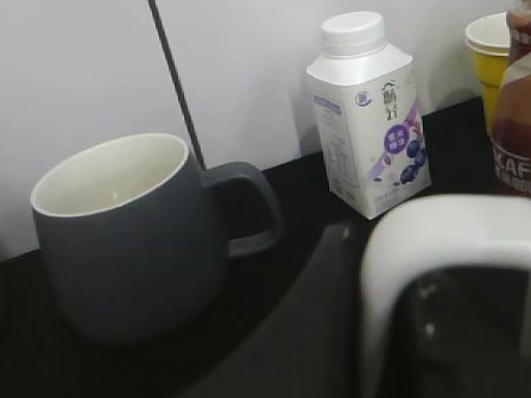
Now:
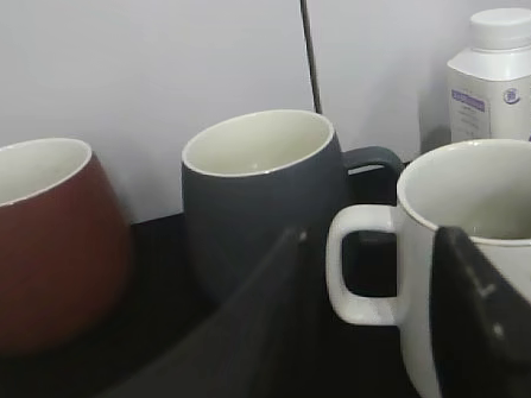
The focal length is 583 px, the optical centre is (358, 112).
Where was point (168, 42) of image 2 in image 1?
[16, 74]
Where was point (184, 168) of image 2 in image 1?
[34, 212]
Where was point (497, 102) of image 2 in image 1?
[350, 106]
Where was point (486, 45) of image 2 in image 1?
[337, 52]
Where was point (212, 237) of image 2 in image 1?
[72, 275]
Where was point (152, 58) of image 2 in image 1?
[2, 93]
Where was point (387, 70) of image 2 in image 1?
[255, 77]
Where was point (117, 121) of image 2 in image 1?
out of view
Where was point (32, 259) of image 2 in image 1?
out of view
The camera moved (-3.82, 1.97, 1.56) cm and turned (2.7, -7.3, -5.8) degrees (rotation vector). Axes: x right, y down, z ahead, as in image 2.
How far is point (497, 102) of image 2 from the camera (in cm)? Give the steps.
Same point in image 1: (350, 106)
Lens distortion: small
With the camera's turn undone = (350, 106) rotated by (-2.7, 7.3, 5.8) degrees = (424, 137)
Disparity in x = 424 - 497 = -73 px
Pixels from centre = 424 - 358 = 66 px
Depth = (focal length * move right - pixels from centre * move ahead) / disparity = (583 * (-3.82) - 66 * 1.56) / (-73) = (-2227.06 - 102.96) / (-73) = -2330.02 / (-73) = 31.9 cm
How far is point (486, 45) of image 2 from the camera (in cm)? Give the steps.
Same point in image 1: (337, 52)
Lens distortion: small
With the camera's turn undone = (337, 52) rotated by (-2.7, 7.3, 5.8) degrees = (416, 81)
Disparity in x = 416 - 486 = -70 px
Pixels from centre = 416 - 358 = 58 px
Depth = (focal length * move right - pixels from centre * move ahead) / disparity = (583 * (-3.82) - 58 * 1.56) / (-70) = (-2227.06 - 90.48) / (-70) = -2317.54 / (-70) = 33.1 cm
